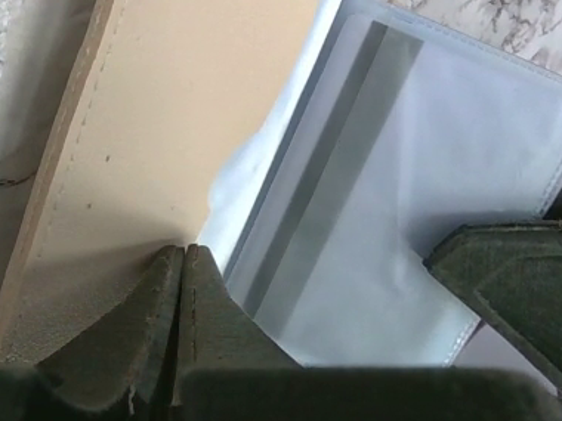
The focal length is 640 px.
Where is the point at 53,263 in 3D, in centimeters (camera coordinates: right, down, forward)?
(-4.0, 0.9, 11.0)

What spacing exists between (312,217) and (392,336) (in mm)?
42

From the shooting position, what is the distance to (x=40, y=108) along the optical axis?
0.324ft

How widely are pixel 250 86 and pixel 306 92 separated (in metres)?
0.021

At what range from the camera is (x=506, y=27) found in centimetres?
28.4

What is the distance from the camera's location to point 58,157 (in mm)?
101

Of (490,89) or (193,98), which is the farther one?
(490,89)

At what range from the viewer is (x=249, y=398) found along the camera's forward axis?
33 mm

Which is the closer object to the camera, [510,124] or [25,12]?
[25,12]

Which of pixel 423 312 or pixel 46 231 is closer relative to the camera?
pixel 46 231

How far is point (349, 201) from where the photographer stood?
165mm

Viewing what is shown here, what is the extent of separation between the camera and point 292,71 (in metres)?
0.141

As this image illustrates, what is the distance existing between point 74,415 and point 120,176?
0.075 m

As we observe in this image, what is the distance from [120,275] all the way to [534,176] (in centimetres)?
10.2

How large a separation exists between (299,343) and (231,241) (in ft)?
0.135

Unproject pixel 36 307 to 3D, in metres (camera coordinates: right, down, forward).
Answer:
(-0.044, 0.018, 0.112)

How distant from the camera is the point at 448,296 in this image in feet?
0.579

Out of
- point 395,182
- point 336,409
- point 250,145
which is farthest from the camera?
point 395,182

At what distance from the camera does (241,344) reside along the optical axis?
0.087m

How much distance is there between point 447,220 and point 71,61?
105 millimetres

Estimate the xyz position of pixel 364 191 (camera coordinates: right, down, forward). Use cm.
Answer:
(2.1, -0.5, 16.4)

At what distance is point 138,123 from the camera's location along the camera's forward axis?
0.365ft

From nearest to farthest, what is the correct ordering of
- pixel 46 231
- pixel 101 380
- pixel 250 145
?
pixel 101 380 < pixel 46 231 < pixel 250 145
